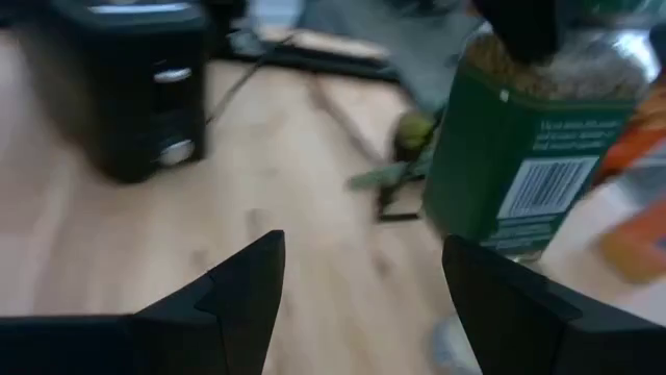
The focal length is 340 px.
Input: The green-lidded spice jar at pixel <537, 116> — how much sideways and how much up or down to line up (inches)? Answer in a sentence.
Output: The planar move that aligns the end effector with the green-lidded spice jar at pixel <537, 116> is 1.8 inches right and 1.7 inches up.
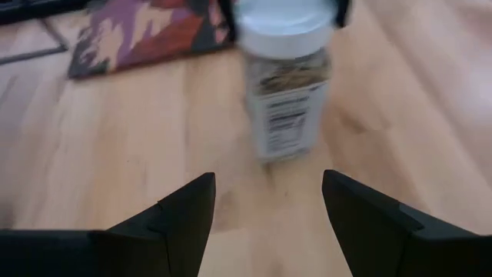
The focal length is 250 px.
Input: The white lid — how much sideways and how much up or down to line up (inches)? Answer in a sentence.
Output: The planar move that aligns the end effector with the white lid is 0.2 inches right and 2.5 inches up.
